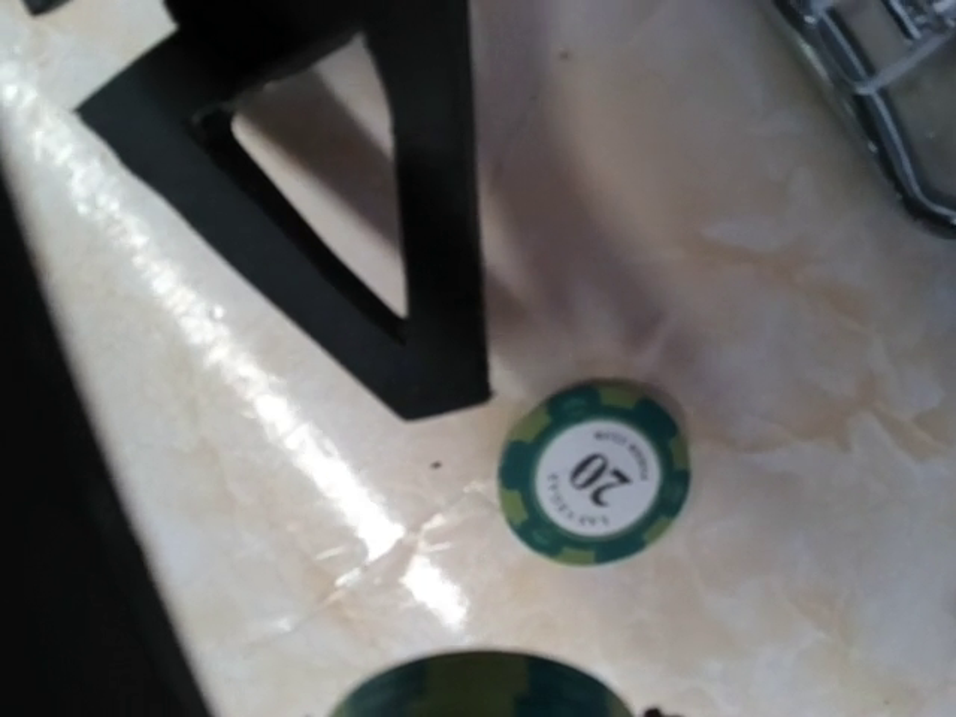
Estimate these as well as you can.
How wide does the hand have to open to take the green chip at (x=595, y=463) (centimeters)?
4.0 cm or so.

